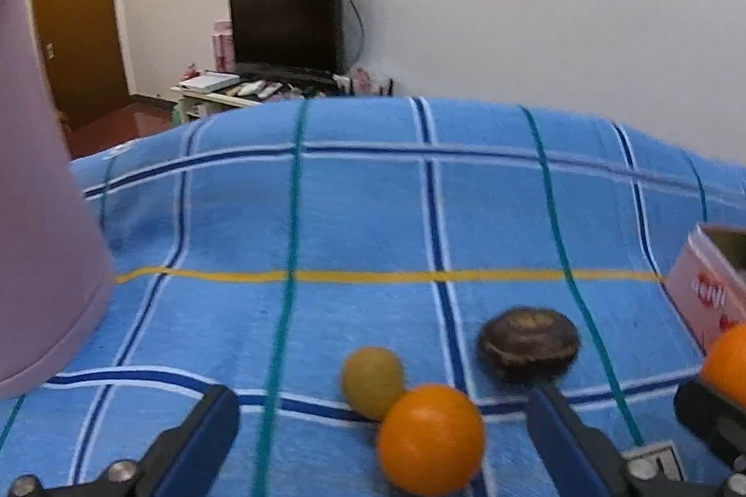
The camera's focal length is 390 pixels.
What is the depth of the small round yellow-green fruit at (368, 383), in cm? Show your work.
True size: about 2.6 cm
Edge pixels: (350, 407), (394, 353)
Size in pixels = sqrt((394 - 350)^2 + (407 - 353)^2) = 70 px
Depth = focal length * true size / size in pixels = 390 * 2.6 / 70 = 14.5 cm
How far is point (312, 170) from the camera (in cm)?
21.8
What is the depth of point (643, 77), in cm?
85.3
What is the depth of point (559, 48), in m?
0.978
